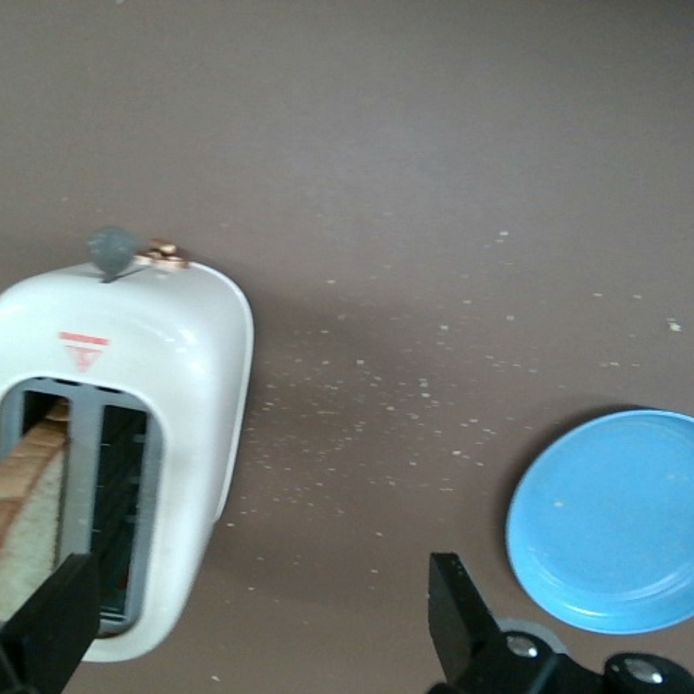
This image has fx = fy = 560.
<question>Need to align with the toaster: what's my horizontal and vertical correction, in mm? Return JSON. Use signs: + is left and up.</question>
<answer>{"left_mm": 72, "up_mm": 61}</answer>
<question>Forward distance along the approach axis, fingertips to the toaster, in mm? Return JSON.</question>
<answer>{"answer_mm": 116}</answer>
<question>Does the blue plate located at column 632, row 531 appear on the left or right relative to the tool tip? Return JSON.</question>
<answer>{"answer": "right"}</answer>
